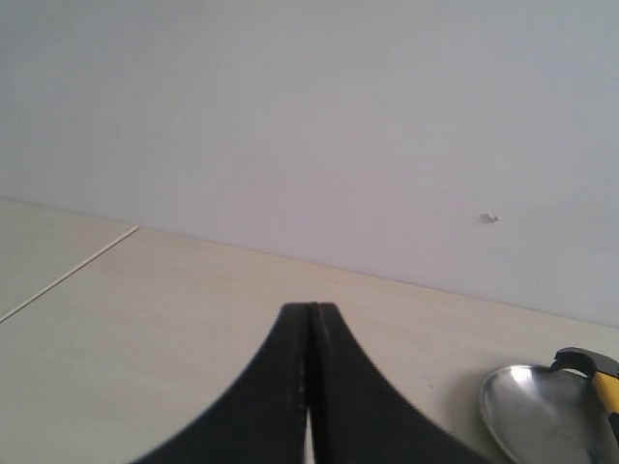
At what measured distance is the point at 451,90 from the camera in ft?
1.952

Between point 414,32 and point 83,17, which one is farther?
point 83,17

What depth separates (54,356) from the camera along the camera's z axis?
446mm

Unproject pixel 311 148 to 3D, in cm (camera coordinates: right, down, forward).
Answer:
(0.6, -8.5, 65.1)

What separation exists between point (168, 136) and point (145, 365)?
1.116ft

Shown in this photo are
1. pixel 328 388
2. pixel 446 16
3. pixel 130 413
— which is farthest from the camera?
pixel 446 16

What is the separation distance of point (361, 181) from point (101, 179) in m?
0.390

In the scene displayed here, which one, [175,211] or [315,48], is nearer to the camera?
[315,48]

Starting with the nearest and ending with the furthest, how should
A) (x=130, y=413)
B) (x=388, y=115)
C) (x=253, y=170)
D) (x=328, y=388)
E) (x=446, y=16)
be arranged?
(x=328, y=388) < (x=130, y=413) < (x=446, y=16) < (x=388, y=115) < (x=253, y=170)

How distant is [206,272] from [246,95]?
0.244 metres

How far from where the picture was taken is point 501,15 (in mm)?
556

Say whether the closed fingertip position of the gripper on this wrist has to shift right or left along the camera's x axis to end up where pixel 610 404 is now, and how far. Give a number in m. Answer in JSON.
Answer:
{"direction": "right", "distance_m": 0.285}

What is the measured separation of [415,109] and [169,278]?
15.03 inches

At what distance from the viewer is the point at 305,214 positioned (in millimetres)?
689

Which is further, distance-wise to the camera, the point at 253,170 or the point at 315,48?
the point at 253,170

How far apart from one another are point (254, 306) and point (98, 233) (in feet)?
0.932

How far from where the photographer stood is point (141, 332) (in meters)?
0.500

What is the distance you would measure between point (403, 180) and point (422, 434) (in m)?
0.598

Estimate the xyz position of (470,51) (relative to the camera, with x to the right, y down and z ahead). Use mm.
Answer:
(195, -190, 575)

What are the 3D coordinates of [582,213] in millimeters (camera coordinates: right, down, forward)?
(358, 3, 627)

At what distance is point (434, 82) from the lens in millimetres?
594

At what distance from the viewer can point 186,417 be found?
15.84 inches

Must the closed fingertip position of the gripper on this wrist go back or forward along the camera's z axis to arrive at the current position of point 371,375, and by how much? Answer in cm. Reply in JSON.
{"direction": "back", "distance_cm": 3.6}

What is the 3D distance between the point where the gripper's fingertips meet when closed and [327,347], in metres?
0.028

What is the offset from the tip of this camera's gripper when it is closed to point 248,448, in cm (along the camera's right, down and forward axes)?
(-0.9, -0.2, -5.9)

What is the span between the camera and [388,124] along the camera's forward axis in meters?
0.622

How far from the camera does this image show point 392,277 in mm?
707
